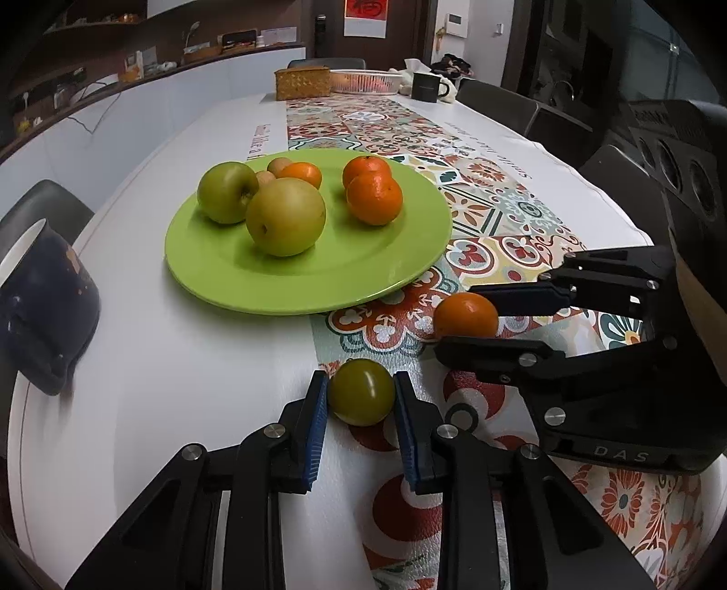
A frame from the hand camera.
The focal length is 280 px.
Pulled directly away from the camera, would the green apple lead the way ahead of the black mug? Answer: No
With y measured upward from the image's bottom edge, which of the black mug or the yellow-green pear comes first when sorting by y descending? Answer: The black mug
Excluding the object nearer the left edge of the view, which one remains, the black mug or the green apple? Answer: The black mug
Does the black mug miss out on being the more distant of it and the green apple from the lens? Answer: No
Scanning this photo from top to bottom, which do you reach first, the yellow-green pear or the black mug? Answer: The black mug
